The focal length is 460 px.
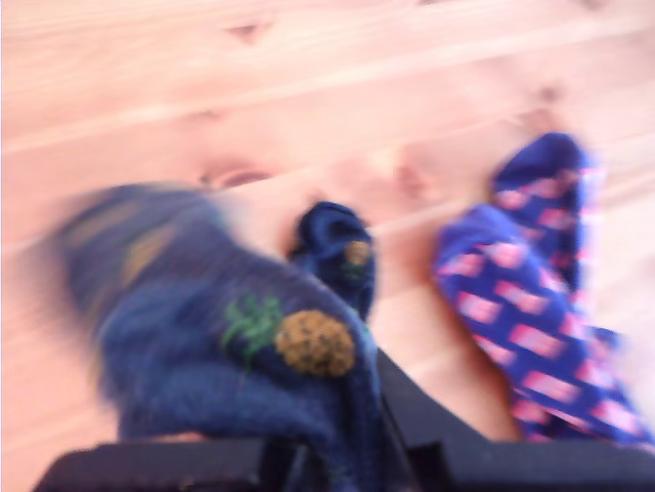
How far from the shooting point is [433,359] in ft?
0.97

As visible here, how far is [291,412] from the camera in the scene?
0.09 m

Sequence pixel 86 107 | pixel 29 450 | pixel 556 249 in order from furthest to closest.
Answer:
pixel 556 249 → pixel 86 107 → pixel 29 450

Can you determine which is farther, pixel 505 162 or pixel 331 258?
pixel 505 162

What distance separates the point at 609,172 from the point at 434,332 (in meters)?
0.21

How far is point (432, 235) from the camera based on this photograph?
1.008 feet

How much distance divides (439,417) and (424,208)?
0.762 feet

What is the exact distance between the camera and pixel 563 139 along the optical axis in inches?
12.10

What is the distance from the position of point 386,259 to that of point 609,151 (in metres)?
0.22

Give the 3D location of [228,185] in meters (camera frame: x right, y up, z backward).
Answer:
(-0.060, 0.038, -0.263)

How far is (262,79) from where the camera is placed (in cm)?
27.8

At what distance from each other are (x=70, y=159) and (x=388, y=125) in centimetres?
18.7

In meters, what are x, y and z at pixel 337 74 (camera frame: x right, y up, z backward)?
(0.002, 0.113, -0.296)

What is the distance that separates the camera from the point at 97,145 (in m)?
0.24

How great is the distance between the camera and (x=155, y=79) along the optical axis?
25.5 cm

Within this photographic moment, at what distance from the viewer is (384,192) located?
11.74 inches

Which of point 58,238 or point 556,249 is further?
point 556,249

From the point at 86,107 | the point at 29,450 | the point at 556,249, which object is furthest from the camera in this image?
the point at 556,249

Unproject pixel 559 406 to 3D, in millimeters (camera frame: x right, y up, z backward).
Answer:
(134, -92, -278)

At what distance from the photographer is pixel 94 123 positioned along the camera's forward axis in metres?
0.24

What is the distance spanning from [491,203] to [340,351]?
0.878ft

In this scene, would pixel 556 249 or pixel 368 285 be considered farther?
pixel 556 249

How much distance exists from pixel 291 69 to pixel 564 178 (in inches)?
7.50
